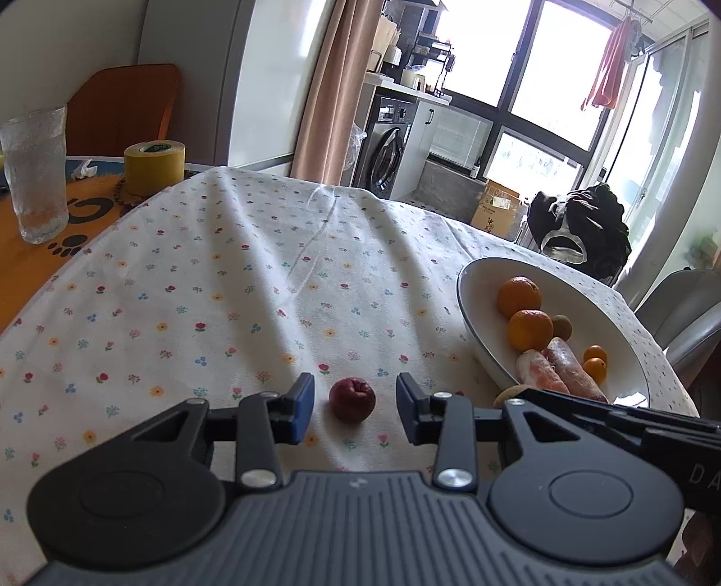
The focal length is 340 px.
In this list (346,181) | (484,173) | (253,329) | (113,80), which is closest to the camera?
(253,329)

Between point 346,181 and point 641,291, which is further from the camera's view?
point 346,181

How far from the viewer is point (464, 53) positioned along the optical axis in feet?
6.782

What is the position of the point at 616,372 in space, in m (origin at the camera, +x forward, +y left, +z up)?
(0.237, -0.240, -0.066)

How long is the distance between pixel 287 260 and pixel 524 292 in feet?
0.672

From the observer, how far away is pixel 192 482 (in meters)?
0.053

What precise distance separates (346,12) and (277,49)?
31.8cm

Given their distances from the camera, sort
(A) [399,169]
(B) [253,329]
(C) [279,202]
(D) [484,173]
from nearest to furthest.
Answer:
(B) [253,329]
(C) [279,202]
(A) [399,169]
(D) [484,173]

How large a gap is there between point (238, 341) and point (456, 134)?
109.94 inches

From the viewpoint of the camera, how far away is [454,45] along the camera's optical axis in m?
2.058

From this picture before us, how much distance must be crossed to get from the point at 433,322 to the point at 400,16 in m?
2.896

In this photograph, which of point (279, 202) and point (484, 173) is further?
point (484, 173)

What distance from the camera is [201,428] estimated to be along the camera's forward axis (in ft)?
0.256

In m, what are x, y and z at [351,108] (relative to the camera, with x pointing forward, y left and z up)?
(1.068, 0.020, 0.690)

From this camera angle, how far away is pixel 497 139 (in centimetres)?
228.2

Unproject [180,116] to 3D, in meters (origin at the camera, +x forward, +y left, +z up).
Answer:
(0.745, 0.499, 0.521)

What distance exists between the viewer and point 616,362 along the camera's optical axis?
24.3cm

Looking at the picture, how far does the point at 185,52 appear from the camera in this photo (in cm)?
65.2

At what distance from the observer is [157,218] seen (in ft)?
0.866

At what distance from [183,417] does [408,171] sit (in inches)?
93.77

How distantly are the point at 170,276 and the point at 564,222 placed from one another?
1206 millimetres

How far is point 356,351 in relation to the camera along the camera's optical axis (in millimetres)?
215
